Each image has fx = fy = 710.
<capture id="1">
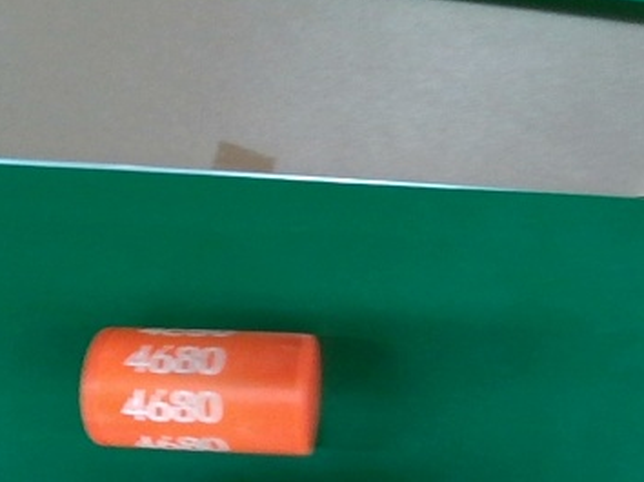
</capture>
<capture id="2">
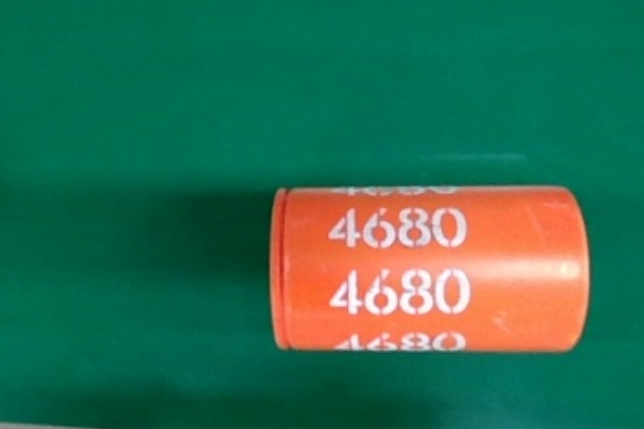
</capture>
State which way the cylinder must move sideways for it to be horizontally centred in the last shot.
left

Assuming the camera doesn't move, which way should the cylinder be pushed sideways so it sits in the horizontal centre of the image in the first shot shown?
right

